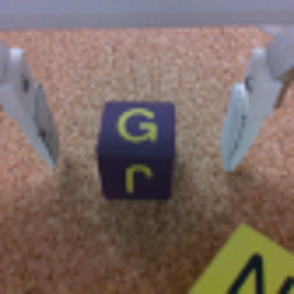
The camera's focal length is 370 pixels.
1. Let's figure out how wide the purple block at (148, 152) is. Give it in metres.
approximately 0.029 metres
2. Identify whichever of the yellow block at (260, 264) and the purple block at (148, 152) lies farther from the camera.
the purple block
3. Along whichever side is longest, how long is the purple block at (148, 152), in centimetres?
approximately 4.3 centimetres
